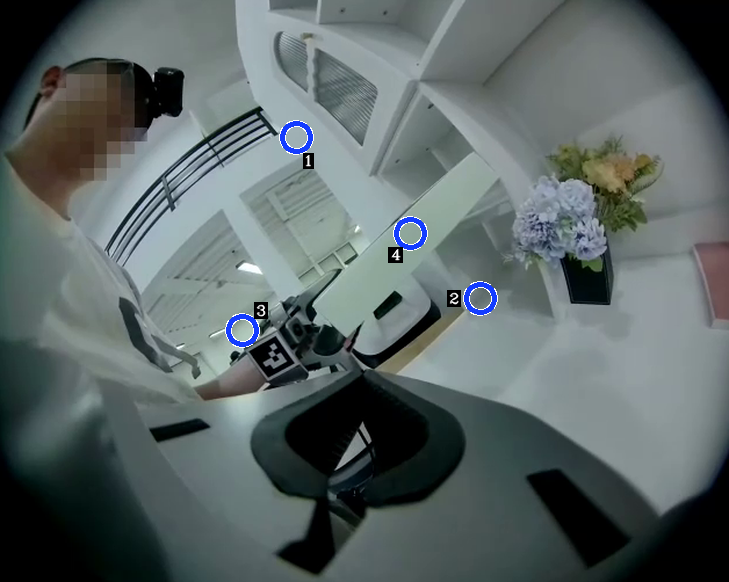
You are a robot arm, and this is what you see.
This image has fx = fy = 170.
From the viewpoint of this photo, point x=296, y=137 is 133.9 cm away.
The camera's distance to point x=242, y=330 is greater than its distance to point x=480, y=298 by 376.7 cm.
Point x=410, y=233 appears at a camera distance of 20.9 cm.
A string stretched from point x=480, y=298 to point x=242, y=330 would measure 541.9 cm.
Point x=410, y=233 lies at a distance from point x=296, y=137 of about 197.8 cm.
